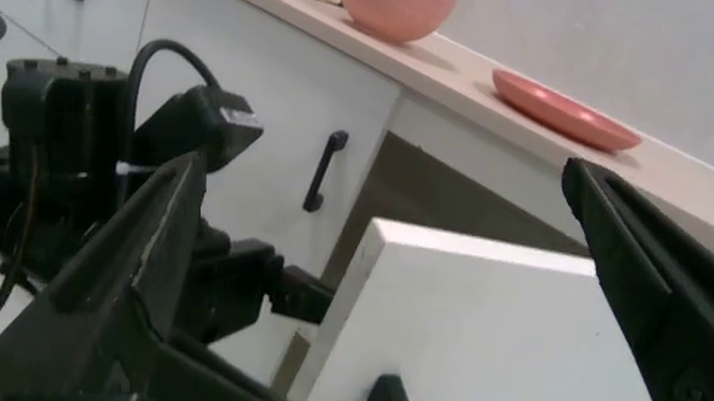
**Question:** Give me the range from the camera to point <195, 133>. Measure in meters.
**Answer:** about 0.228 m

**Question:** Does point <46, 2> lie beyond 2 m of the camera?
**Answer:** no

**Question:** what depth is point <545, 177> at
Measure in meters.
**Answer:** about 0.446 m

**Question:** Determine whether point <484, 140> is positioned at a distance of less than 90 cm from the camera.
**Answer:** yes

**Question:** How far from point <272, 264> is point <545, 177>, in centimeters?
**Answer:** about 28.3 cm

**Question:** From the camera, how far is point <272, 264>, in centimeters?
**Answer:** about 28.1 cm

